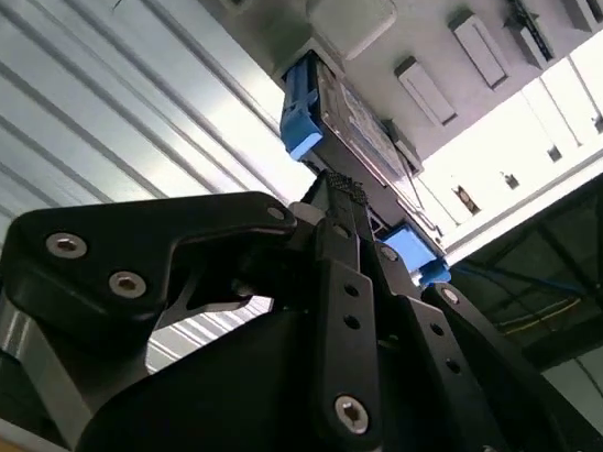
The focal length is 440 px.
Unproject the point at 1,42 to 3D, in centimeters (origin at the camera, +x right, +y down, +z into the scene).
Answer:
(-22.0, -13.5, 31.9)

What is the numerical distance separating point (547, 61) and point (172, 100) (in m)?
0.275

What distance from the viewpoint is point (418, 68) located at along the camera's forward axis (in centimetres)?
30.9

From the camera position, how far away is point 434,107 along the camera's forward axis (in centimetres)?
32.6

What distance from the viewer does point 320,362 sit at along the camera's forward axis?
0.070 meters

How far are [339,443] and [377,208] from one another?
0.533 feet

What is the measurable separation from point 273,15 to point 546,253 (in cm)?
137.5

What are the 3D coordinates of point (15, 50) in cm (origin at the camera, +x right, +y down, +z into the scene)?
(-21.1, -13.0, 32.2)

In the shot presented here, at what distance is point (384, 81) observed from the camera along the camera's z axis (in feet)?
1.061

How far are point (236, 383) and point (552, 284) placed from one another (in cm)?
153.7

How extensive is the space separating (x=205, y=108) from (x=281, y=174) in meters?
0.083

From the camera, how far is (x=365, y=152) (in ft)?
0.684

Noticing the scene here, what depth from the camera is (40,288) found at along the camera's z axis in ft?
0.223

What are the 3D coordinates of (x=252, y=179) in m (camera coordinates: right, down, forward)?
(-0.042, -0.040, 0.382)

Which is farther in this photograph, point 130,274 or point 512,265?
point 512,265

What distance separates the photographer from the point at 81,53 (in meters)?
0.323

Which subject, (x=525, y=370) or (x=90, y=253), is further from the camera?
(x=525, y=370)

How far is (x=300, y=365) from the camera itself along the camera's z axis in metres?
0.078

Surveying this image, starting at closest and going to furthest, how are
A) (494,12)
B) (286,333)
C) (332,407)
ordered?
(332,407), (286,333), (494,12)

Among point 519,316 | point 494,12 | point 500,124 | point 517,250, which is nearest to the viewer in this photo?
point 494,12

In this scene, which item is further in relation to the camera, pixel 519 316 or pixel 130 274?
pixel 519 316

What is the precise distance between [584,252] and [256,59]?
1.453 metres

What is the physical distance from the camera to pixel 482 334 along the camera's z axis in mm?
104
